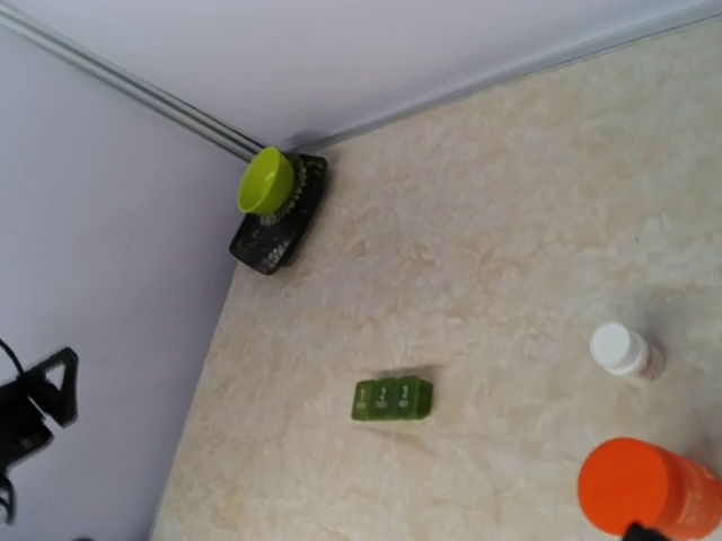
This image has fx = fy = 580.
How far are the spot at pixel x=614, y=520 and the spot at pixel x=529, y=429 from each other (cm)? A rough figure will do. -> Best guess: 18 centimetres.
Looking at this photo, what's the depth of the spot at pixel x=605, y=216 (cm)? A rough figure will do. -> 46 centimetres or so.
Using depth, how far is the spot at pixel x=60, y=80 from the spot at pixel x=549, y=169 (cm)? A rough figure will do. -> My estimate is 77 centimetres.
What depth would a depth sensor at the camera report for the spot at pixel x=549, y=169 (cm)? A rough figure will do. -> It's roughly 53 centimetres from the lens.
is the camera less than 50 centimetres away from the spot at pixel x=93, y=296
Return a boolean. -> False
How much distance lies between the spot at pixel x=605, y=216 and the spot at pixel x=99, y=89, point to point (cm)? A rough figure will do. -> About 81 centimetres.
